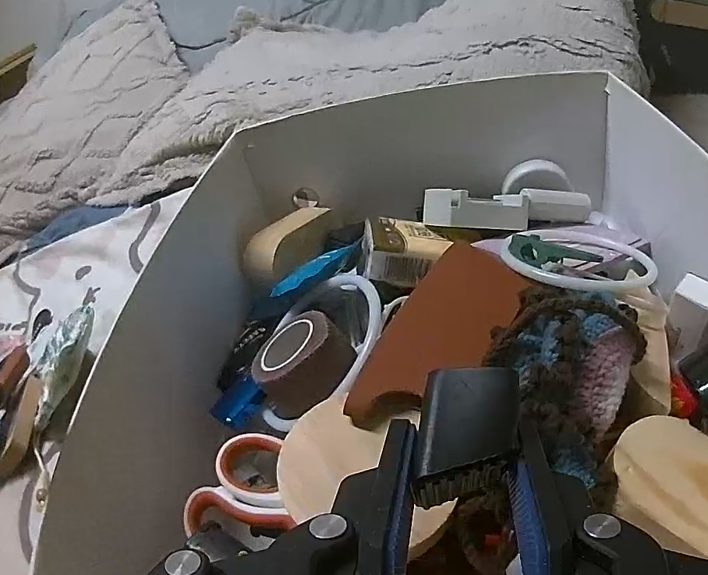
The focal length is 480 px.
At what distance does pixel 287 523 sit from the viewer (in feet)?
0.544

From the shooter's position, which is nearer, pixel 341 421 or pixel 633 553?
pixel 633 553

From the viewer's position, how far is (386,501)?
86 mm

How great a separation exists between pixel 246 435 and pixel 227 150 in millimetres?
190

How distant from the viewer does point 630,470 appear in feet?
0.434

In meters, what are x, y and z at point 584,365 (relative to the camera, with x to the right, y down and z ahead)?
(0.076, 0.026, 0.146)

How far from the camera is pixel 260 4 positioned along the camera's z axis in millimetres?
754

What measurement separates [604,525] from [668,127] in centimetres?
21.6

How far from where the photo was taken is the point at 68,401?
323 mm

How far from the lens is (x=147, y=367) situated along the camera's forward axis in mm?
196

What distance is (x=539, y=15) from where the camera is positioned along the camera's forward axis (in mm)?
347

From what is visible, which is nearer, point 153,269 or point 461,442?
point 461,442

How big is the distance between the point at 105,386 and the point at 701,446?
0.728ft

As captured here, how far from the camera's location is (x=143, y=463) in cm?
17.4

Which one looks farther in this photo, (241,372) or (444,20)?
(444,20)

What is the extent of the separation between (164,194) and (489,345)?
18.79 inches

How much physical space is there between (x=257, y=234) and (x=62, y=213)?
1.750 feet

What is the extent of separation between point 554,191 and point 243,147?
22.1 centimetres

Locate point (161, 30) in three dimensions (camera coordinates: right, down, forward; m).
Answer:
(-0.378, -0.464, 0.749)

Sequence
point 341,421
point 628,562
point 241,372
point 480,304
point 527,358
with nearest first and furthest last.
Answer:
point 628,562 → point 527,358 → point 341,421 → point 480,304 → point 241,372

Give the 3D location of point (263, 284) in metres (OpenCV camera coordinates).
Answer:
(-0.057, -0.002, 0.299)

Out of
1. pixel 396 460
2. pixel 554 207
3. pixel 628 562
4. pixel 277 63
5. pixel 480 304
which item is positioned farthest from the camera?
pixel 277 63

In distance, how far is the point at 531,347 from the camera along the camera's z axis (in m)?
0.154
